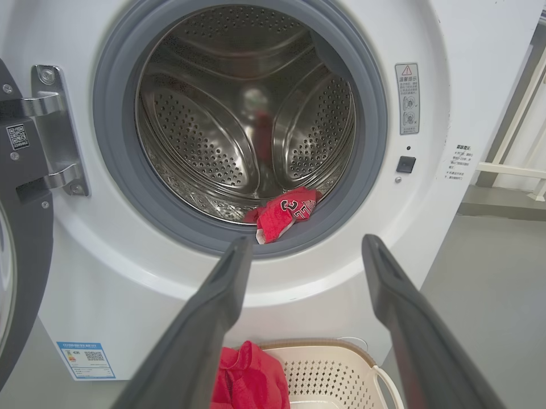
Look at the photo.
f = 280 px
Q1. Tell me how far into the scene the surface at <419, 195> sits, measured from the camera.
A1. Roughly 35.9 cm from the viewpoint.

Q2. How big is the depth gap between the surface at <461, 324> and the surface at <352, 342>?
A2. I'd say 18.0 cm.

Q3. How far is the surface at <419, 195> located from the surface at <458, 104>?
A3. The distance is about 12.4 cm.

